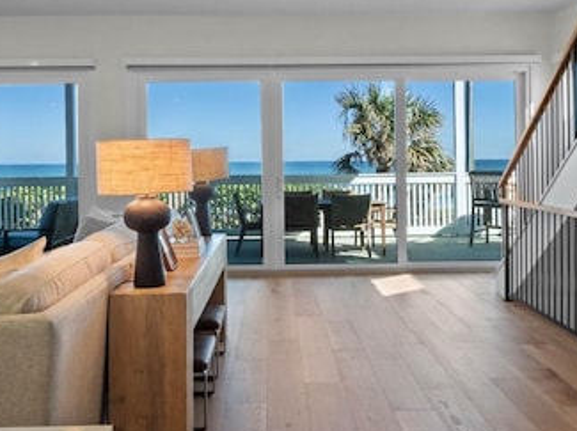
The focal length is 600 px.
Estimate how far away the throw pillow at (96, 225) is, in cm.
446.5
